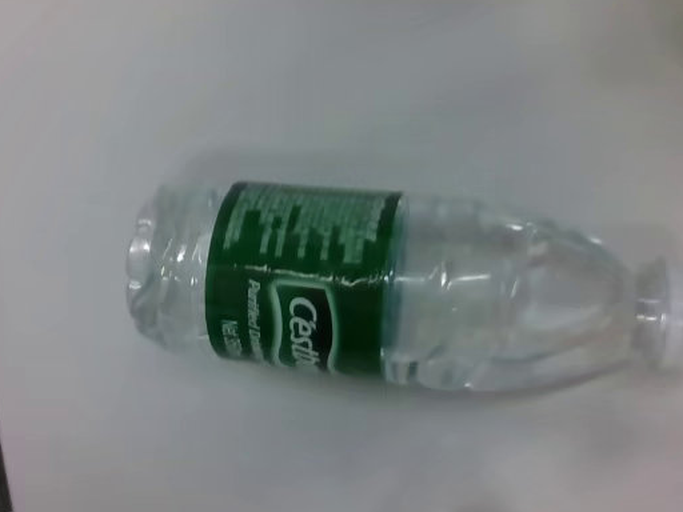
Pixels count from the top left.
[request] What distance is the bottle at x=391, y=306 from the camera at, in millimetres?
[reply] 237 mm
